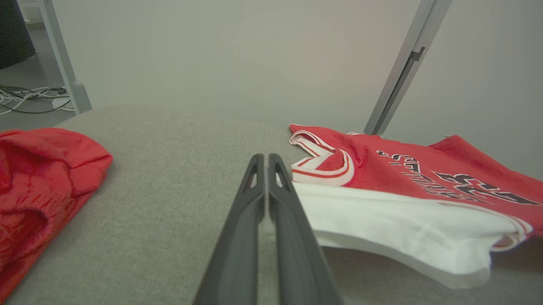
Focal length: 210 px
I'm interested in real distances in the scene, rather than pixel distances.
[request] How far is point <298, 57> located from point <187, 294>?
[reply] 55.9 cm
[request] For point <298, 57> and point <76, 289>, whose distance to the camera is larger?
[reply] point <298, 57>
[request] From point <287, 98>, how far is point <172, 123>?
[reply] 37.9 cm
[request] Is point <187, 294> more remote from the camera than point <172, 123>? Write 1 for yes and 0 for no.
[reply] 0
